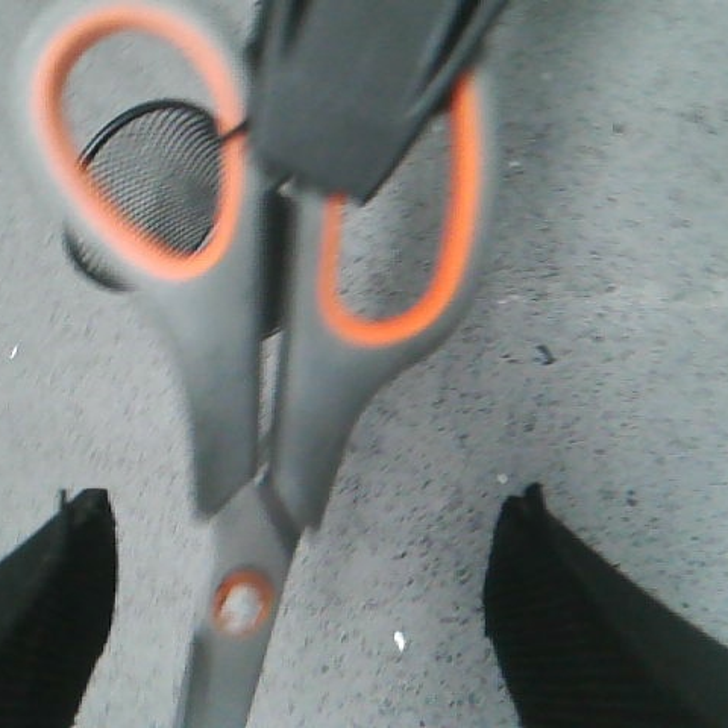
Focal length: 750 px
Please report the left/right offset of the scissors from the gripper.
Left by 1.7 cm.
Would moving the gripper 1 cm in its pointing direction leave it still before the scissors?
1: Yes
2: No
1
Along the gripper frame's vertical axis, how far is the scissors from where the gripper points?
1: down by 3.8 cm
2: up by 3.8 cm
2
